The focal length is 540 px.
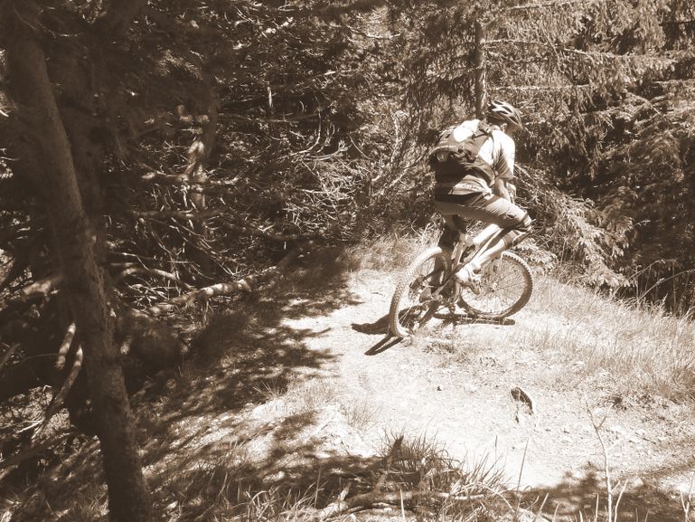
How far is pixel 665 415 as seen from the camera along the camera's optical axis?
434cm

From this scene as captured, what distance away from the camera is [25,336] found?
5522mm

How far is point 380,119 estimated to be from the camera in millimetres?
8975

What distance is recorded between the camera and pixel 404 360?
5512mm

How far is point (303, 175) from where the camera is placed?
25.8ft

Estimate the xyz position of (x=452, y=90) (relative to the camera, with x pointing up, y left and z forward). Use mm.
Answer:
(2373, -1468, 7501)

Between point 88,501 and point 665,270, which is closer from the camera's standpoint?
point 88,501

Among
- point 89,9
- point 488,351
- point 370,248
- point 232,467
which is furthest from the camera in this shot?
point 370,248

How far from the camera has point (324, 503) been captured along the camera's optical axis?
3249 millimetres

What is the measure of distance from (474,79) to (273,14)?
4.17 m

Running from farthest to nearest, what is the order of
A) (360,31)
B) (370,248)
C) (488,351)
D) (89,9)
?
1. (370,248)
2. (360,31)
3. (488,351)
4. (89,9)

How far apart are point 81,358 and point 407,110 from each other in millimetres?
6023

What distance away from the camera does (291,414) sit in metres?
4.64

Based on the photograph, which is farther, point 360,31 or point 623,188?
point 623,188

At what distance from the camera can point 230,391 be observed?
5.29 meters

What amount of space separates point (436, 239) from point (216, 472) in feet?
17.9

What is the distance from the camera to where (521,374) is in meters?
5.10

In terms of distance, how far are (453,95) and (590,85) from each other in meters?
2.04

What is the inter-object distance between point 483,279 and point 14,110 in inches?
194

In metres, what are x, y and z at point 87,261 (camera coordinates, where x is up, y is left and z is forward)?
(0.00, 1.45, 3.15)

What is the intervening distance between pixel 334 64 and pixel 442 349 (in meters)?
4.47

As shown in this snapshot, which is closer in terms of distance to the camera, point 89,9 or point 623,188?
point 89,9

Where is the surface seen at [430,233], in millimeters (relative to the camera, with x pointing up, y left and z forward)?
(434, -1335, 8610)
